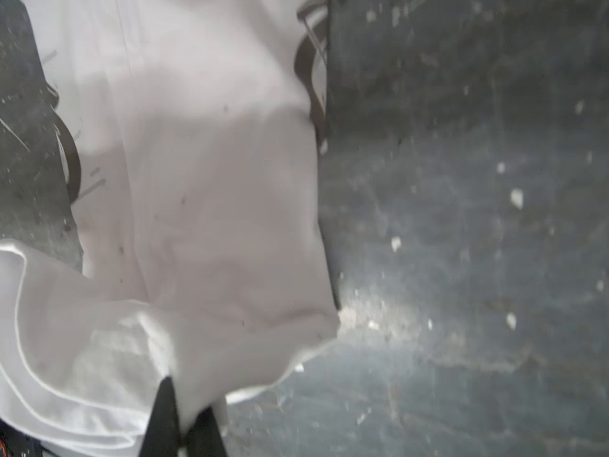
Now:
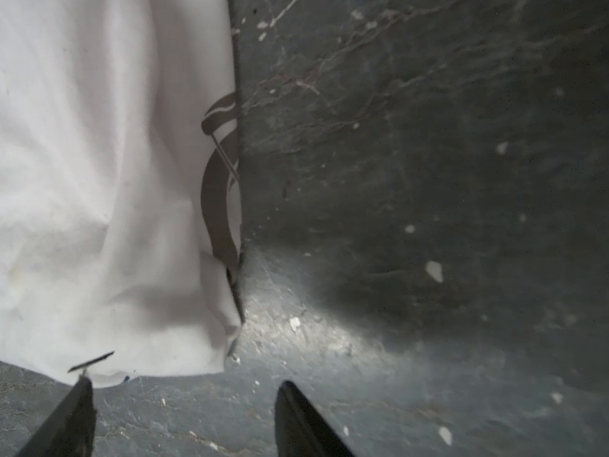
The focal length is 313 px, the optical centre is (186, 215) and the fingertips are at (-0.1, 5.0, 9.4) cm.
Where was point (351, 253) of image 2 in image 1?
[450, 188]
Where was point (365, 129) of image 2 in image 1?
[474, 93]
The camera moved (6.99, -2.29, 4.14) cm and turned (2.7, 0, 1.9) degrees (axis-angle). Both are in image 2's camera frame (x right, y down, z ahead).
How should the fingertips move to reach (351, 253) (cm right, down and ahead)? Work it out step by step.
In image 1: (450, 188)
Lens distortion: small
With the camera's turn undone = (450, 188) rotated by (-2.7, 0, -1.9) degrees = (448, 194)
Shift in x = 448 - 351 = 97 px
Pixels from centre = 448 - 186 = 262 px
Depth = (focal length * move right - pixels from centre * move ahead) / shift = (313 * 6.99 - 262 * 4.14) / 97 = (2187.87 - 1084.68) / 97 = 1103.19 / 97 = 11.4 cm
Right of the camera = (x - centre x) * depth / focal length = (351 - 186) * 11.4 / 313 = 6.0 cm
Down from the camera = (y - centre y) * depth / focal length = (253 - 215) * 11.4 / 313 = 1.4 cm
From the fingertips = (right, down, depth) - fingertips = (6.0, 1.4, 11.4) - (-0.1, 5.0, 9.4) = (6.1, -3.6, 2.0) cm
Would closing now pinch that exact spot? no
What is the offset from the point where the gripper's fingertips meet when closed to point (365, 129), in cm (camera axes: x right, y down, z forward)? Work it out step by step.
In image 1: (474, 93)
Lens distortion: small
With the camera's turn undone = (474, 93) rotated by (-2.7, 0, -1.9) degrees = (465, 100)
Shift in x = 465 - 365 = 100 px
Pixels from centre = 465 - 186 = 279 px
Depth = (focal length * move right - pixels from centre * move ahead) / shift = (313 * 6.99 - 279 * 4.14) / 100 = (2187.87 - 1155.06) / 100 = 1032.81 / 100 = 10.3 cm
Right of the camera = (x - centre x) * depth / focal length = (365 - 186) * 10.3 / 313 = 5.9 cm
Down from the camera = (y - centre y) * depth / focal length = (129 - 215) * 10.3 / 313 = -2.8 cm
From the fingertips = (right, down, depth) - fingertips = (5.9, -2.8, 10.3) - (-0.1, 5.0, 9.4) = (6.0, -7.8, 0.9) cm
Would closing now pinch that exact spot? no
